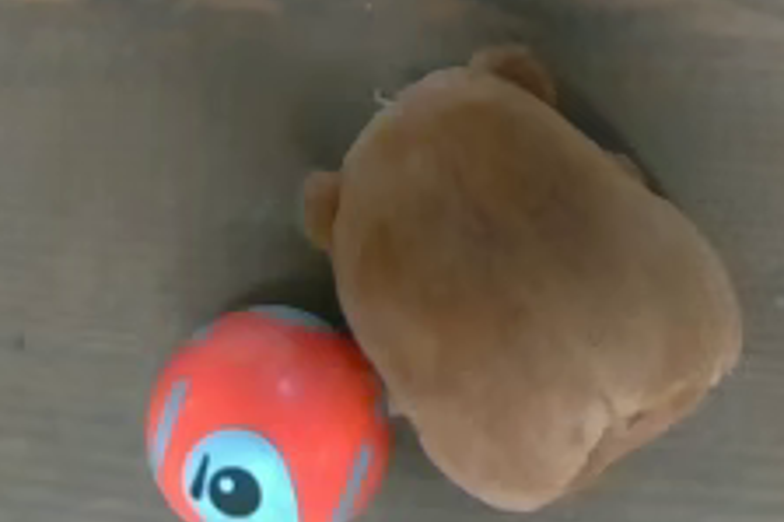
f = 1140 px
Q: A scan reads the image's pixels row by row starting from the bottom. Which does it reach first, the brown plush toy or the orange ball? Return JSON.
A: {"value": "the orange ball"}
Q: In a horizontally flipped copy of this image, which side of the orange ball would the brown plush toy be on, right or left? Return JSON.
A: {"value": "left"}
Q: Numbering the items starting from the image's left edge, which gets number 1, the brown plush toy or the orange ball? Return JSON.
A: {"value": "the orange ball"}
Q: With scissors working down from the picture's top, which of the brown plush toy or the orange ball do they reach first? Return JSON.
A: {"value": "the brown plush toy"}
